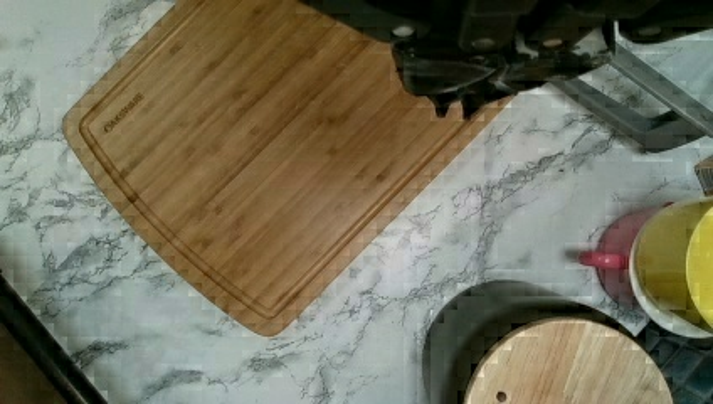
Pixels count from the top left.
[request] Less than 33 inches between the lens and the surface at (286, 362)? Yes or no?
[reply] Yes.
[request] Between the surface at (278, 334) and the surface at (296, 116), what's the distance? Measure in inches. Number only.
[reply] 8.3
[request] Range to the handle near (666, 85)? Measure in inches. Number only.
[reply] 17.2
